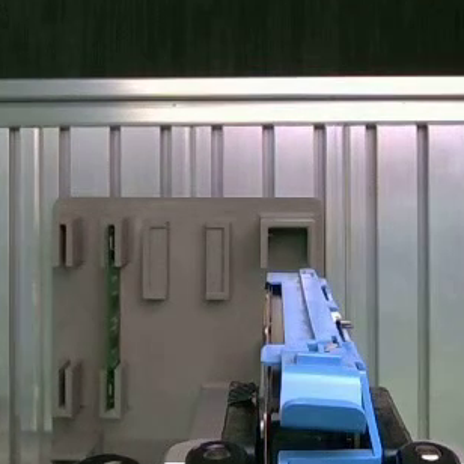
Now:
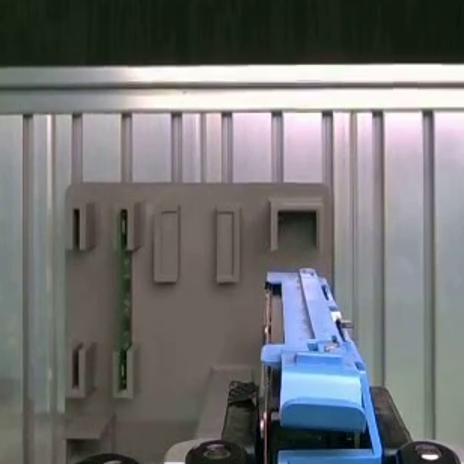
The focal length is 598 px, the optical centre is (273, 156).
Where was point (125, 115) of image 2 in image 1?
[114, 128]
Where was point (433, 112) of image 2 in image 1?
[427, 125]
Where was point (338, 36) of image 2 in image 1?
[335, 41]
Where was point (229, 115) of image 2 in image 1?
[220, 128]
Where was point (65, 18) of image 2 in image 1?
[61, 23]
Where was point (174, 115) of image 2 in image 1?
[163, 128]
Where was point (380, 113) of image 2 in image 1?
[373, 126]
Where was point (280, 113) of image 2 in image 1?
[272, 127]
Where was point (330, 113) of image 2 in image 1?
[322, 127]
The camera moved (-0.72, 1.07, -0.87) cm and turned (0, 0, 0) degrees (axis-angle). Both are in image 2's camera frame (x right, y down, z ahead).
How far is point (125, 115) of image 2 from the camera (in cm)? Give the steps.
Same point in image 1: (114, 128)
Lens distortion: small
Corrected for the turn = (114, 128) rotated by (0, 0, 0) degrees = (114, 128)
Shift in y = 128 - 115 = 13 px
Pixels from centre = 128 - 156 = -28 px
Depth = (focal length * move down - pixels from centre * move ahead) / shift = (598 * 1.07 - (-28) * (-0.87)) / 13 = (639.86 - 24.36) / 13 = 615.5 / 13 = 47.3 cm
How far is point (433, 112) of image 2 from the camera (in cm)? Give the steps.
Same point in image 1: (427, 125)
Lens distortion: small
Corrected for the turn = (427, 125) rotated by (0, 0, 0) degrees = (427, 125)
Shift in y = 125 - 112 = 13 px
Pixels from centre = 125 - 156 = -31 px
Depth = (focal length * move down - pixels from centre * move ahead) / shift = (598 * 1.07 - (-31) * (-0.87)) / 13 = (639.86 - 26.97) / 13 = 612.89 / 13 = 47.1 cm
